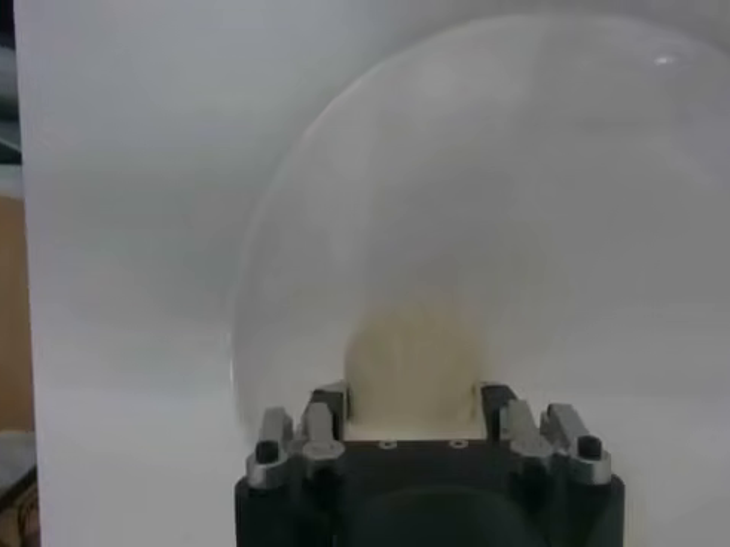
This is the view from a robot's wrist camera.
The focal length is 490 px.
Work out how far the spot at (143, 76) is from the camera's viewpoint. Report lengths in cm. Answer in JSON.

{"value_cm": 24.8}

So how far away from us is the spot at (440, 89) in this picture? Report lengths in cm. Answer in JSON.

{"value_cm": 23.0}

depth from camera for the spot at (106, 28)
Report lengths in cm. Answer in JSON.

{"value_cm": 24.7}

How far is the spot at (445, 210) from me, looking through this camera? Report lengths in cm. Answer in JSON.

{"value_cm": 24.0}

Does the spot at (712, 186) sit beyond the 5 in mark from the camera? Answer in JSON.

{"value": true}

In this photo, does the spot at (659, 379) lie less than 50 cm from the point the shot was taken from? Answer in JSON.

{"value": true}

